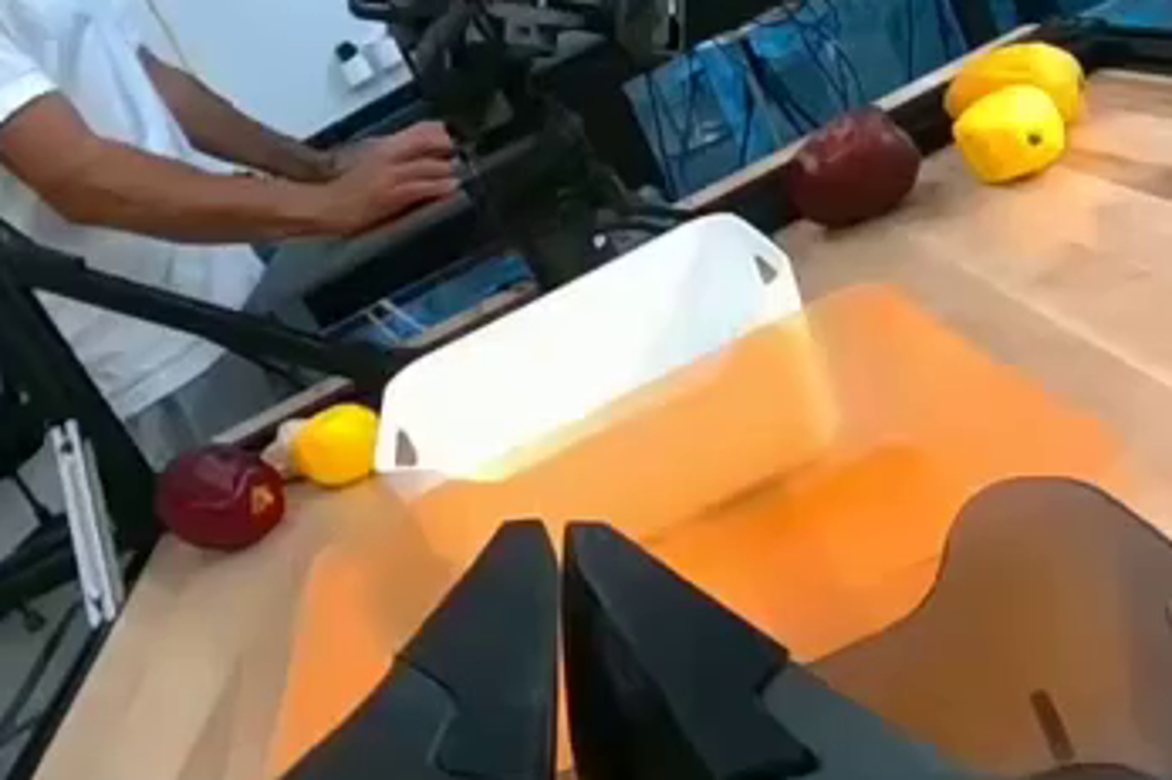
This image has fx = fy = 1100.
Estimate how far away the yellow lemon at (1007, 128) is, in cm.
65.0
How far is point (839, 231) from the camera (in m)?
0.681
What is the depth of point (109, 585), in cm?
72.8
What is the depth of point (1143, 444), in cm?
37.2
